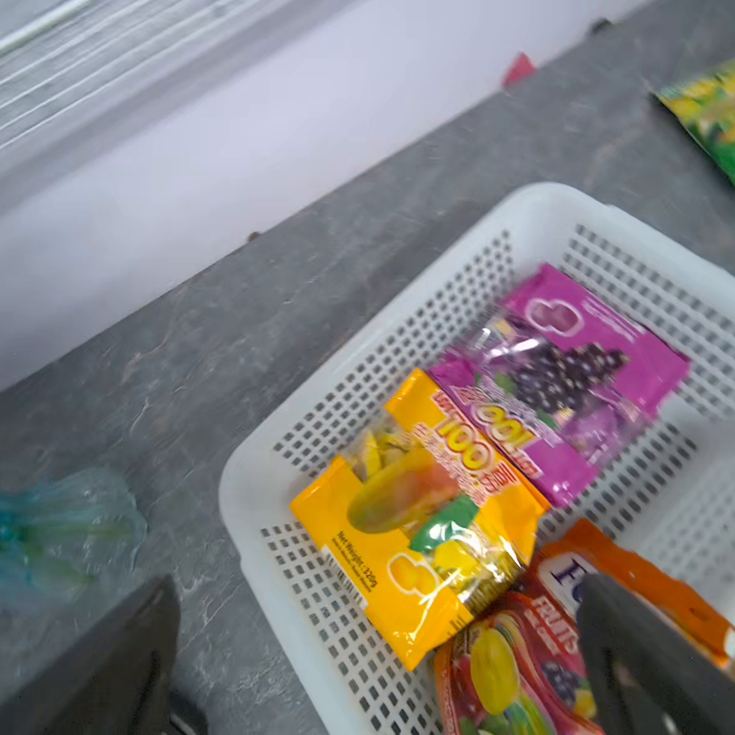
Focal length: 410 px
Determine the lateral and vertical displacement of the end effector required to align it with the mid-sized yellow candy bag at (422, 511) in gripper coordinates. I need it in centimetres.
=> Right: 3.6 centimetres and down: 13.1 centimetres
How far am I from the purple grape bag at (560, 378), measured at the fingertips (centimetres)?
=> 25.8 centimetres
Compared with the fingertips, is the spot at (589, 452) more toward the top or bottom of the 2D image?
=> Top
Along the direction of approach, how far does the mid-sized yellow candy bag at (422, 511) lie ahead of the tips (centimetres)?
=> 15.2 centimetres
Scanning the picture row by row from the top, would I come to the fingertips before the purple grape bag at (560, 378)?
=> No
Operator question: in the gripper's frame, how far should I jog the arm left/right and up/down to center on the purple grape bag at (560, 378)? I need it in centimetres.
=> Right: 14.1 centimetres and down: 6.2 centimetres
